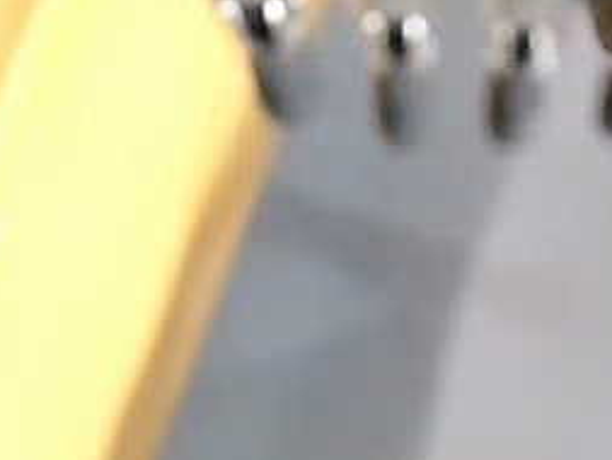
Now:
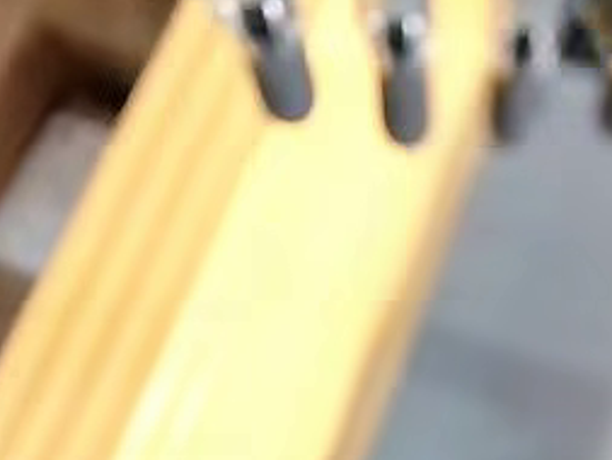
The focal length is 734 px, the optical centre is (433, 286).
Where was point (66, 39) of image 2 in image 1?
out of view
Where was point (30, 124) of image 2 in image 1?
out of view
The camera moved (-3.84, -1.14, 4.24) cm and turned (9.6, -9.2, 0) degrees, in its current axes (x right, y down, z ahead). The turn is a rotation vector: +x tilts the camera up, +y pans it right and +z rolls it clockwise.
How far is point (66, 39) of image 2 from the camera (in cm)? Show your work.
Match in image 1: out of view, so can't triangulate
Depth by eye ≈ 44.0 cm
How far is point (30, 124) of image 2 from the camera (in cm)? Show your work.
Match in image 1: out of view, so can't triangulate
Depth by eye ≈ 45.1 cm
